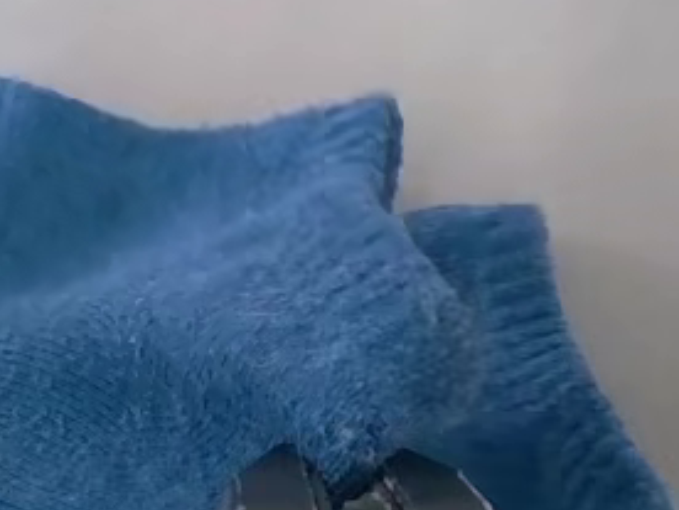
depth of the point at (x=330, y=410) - 9.2 centimetres
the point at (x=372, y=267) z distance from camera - 10.8 centimetres
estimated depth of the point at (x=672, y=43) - 19.9 centimetres
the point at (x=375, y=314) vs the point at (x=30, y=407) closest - the point at (x=375, y=314)
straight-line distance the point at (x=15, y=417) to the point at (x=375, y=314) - 5.6 centimetres
